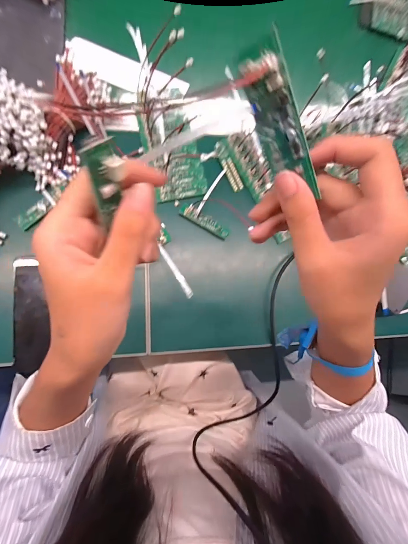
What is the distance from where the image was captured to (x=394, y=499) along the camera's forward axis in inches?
8.58

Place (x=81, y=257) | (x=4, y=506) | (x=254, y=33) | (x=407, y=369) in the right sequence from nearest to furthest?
(x=81, y=257) < (x=4, y=506) < (x=254, y=33) < (x=407, y=369)

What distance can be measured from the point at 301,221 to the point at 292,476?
238 mm

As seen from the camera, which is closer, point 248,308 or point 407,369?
point 248,308

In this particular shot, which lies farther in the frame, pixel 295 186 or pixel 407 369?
pixel 407 369

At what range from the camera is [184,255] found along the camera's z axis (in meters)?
0.384

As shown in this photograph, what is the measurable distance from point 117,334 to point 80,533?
158 mm

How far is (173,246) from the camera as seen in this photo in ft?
1.261

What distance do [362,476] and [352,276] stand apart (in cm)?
22.1

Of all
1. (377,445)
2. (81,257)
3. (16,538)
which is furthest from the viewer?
(377,445)

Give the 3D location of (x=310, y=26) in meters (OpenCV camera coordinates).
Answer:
(0.215, -0.497, 0.517)

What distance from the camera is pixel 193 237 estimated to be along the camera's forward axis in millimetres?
392

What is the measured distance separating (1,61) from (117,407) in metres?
0.578

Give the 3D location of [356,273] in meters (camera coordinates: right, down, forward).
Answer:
(0.085, 0.001, 0.142)

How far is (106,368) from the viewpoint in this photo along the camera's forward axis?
20.10 inches

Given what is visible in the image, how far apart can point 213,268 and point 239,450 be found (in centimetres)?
29.3

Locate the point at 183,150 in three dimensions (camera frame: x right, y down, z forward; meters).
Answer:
(-0.034, -0.196, 0.412)

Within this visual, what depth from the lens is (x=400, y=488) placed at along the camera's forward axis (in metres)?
0.222

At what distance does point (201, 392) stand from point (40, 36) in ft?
2.112

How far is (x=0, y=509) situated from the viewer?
211mm

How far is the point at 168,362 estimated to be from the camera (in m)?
0.437

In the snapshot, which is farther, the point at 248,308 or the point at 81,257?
the point at 248,308

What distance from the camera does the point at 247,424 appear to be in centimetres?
45.6
